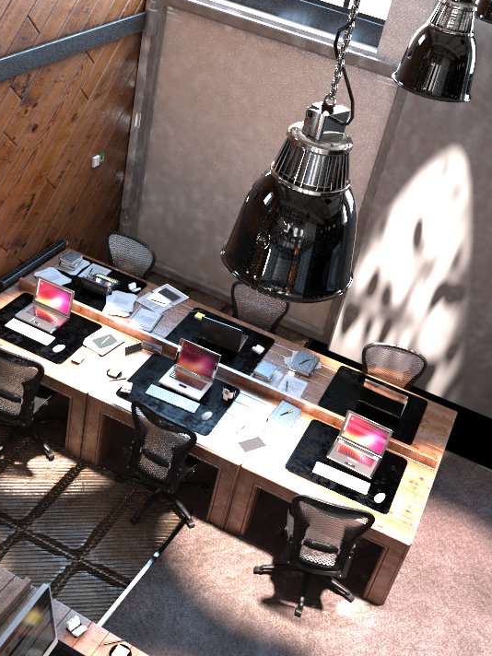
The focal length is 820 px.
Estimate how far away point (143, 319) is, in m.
7.462
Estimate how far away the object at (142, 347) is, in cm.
709.8
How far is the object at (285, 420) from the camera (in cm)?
669.9
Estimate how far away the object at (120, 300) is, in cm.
765.3
